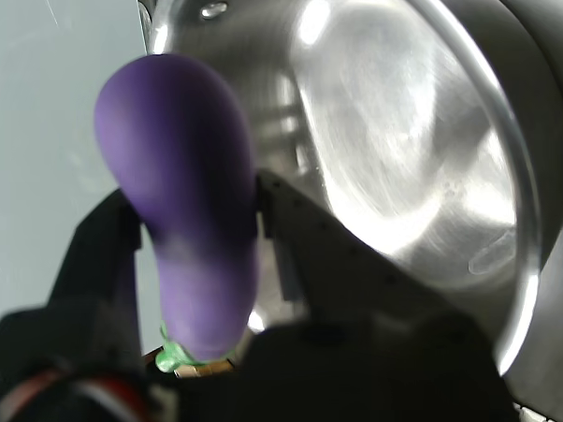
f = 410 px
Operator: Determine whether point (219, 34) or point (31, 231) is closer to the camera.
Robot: point (219, 34)
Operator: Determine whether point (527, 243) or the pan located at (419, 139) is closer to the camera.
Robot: point (527, 243)
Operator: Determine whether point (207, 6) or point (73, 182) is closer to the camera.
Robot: point (207, 6)
